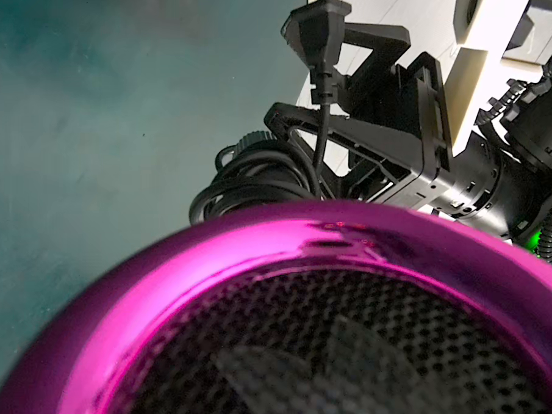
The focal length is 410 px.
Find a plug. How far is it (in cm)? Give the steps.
Pixel: (313, 28)
Endpoints: (281, 31), (343, 37)
Size in pixels = √((343 - 281)² + (37 - 31)²) = 62 px
Actual size ≈ 3.1 cm
Depth = focal length · actual size / size in pixels = 410 · 3.1 / 62 = 20.5 cm
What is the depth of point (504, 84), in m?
0.21
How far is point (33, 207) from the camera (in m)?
0.19
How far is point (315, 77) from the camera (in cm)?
20.8
